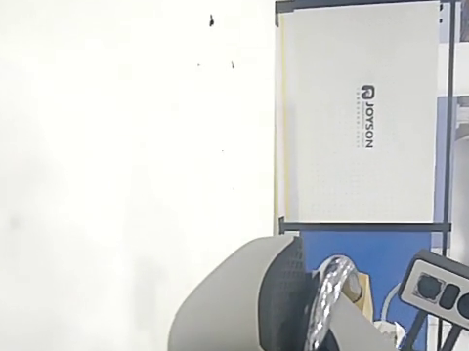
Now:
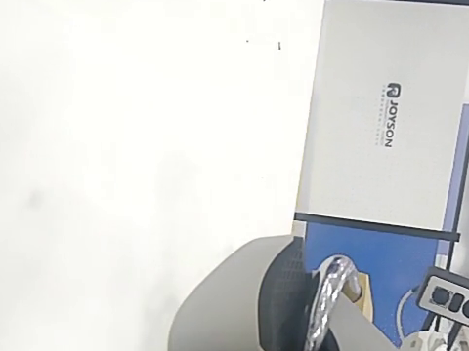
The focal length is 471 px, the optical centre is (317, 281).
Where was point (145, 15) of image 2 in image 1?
[91, 56]
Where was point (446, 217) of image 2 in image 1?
[435, 209]
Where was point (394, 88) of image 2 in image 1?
[368, 90]
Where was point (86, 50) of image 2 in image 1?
[39, 94]
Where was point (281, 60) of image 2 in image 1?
[238, 78]
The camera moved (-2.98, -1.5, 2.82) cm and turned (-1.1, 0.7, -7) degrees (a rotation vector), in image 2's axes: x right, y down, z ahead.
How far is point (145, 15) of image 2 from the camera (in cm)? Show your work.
Match in image 1: (91, 56)
Lens distortion: too large to triangulate
Depth by eye ≈ 24.5 cm
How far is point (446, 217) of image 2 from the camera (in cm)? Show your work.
Match in image 1: (435, 209)
Lens distortion: small
With the camera's turn undone = (435, 209) rotated by (1.1, -0.7, 7) degrees = (438, 215)
Shift in x = 438 − 446 = -8 px, too small to triangulate
Depth by eye ≈ 303.8 cm
